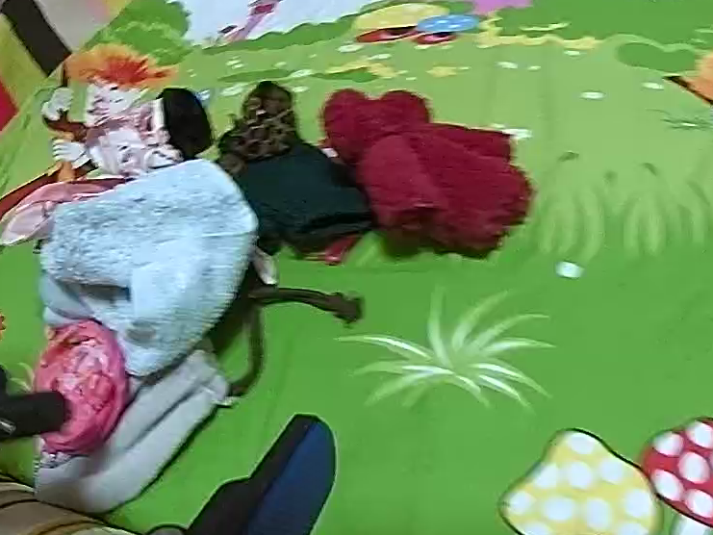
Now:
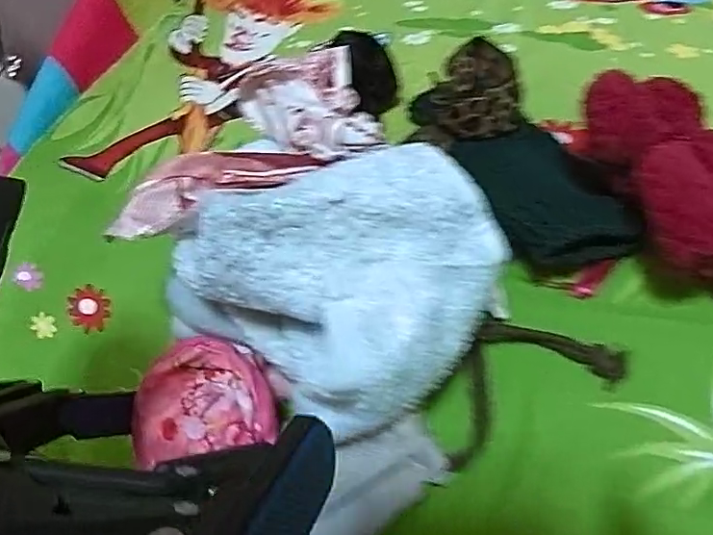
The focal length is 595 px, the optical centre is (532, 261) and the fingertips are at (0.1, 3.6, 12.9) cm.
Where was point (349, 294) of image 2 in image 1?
[148, 262]
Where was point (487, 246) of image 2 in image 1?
[244, 224]
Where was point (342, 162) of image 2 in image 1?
[146, 176]
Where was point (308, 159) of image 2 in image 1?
[128, 179]
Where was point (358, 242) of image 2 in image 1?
[156, 228]
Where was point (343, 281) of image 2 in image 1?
[145, 254]
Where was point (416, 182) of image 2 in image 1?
[192, 183]
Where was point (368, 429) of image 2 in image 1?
[169, 361]
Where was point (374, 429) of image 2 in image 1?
[173, 361]
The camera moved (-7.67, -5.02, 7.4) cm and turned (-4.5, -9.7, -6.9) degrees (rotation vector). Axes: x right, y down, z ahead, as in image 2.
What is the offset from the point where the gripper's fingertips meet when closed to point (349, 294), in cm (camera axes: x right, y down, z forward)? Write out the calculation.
Same point in image 1: (148, 262)
Lens distortion: too large to triangulate
Estimated depth ≈ 19.1 cm
Right of the camera ≈ -6.1 cm
Down from the camera ≈ 1.1 cm
From the fingertips = (right, down, depth) − fingertips = (-6.1, 1.1, 19.1) − (0.1, 3.6, 12.9) = (-6.2, -2.5, 6.2) cm
Is that point where the fingertips would close? no
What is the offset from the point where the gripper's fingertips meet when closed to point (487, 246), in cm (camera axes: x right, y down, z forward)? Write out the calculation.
Same point in image 1: (244, 224)
Lens distortion: too large to triangulate
Estimated depth ≈ 21.4 cm
Right of the camera = (x − centre x) × depth ÷ focal length = (487 − 532) × 21.4 ÷ 595 = -1.6 cm
Down from the camera = (y − centre y) × depth ÷ focal length = (246 − 261) × 21.4 ÷ 595 = -0.5 cm
From the fingertips = (right, down, depth) − fingertips = (-1.6, -0.5, 21.4) − (0.1, 3.6, 12.9) = (-1.7, -4.1, 8.5) cm
Is that point where the fingertips would close? no
